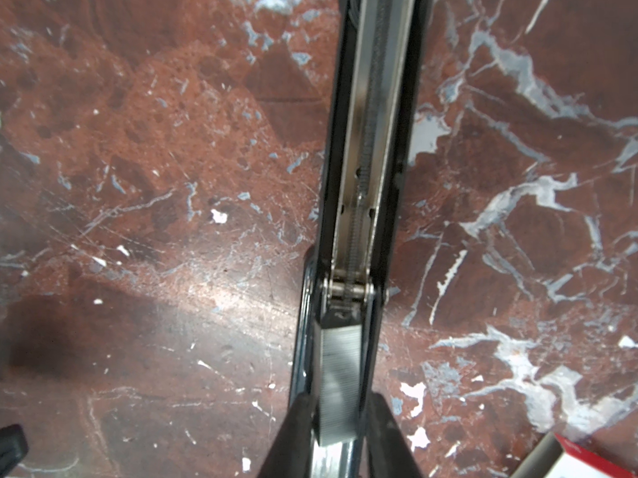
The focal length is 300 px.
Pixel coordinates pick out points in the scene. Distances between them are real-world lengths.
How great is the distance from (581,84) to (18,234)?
0.216 metres

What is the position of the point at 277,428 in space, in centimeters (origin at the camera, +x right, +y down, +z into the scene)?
(-1.9, 8.2, 14.2)

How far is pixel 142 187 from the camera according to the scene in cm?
11.9

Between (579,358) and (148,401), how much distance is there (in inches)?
7.47

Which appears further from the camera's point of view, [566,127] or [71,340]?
[71,340]

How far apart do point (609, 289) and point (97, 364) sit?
21.7 centimetres

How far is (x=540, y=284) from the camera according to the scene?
0.114 meters

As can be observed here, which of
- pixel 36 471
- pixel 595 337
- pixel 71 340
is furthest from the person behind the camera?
pixel 36 471

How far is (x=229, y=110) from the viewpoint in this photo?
0.357ft

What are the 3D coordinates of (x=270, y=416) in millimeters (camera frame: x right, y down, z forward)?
(-22, 76, 141)

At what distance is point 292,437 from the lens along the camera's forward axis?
0.245 ft

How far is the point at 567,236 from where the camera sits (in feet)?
0.357

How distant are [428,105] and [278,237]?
0.232 feet

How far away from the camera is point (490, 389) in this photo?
5.03 inches

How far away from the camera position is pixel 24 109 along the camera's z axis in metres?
0.115

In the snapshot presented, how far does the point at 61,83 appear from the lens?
11.2cm

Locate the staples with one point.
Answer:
(339, 372)

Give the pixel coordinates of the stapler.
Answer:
[375,103]

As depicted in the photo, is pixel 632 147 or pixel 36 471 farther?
pixel 36 471
